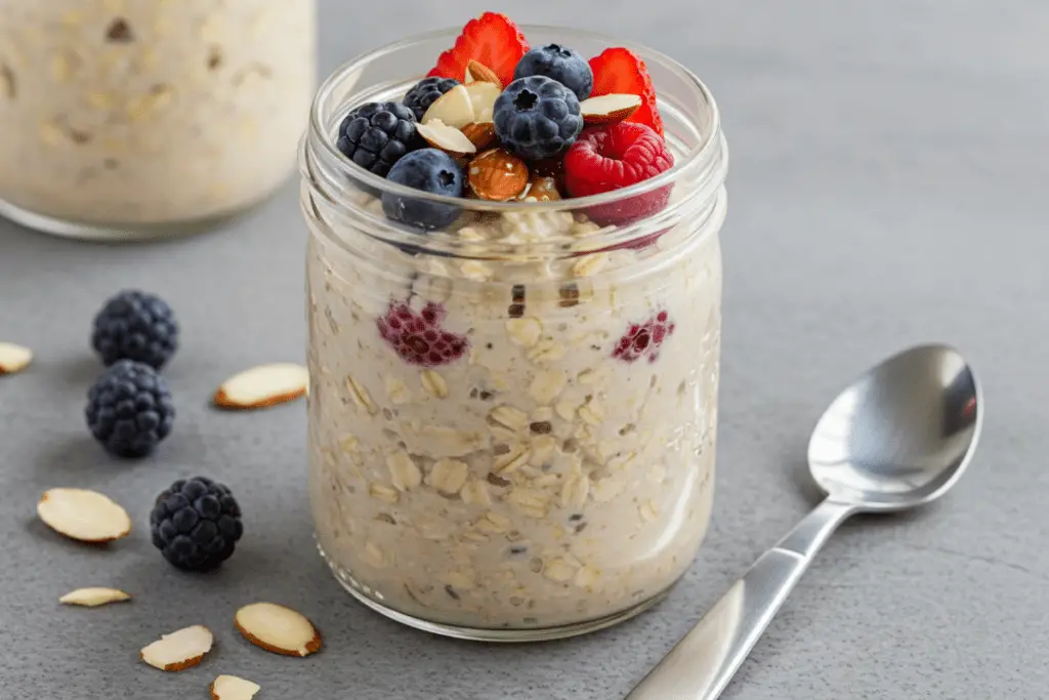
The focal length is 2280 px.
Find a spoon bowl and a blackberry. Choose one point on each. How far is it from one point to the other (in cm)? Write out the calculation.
Spoon bowl: at (899, 431), depth: about 46.7 cm
Blackberry: at (195, 524), depth: about 43.3 cm
Offset in the image plane: about 14.0 cm
Depth offset = 46.7 - 43.3 = 3.4 cm
Distance = sqrt(offset in the image plane^2 + depth offset^2) = sqrt(14.0^2 + 3.4^2) = 14.4 cm
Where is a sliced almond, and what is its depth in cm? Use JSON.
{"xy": [83, 516], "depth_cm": 44.9}
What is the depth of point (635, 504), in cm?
41.1
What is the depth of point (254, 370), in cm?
49.4
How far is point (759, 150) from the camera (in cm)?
59.4
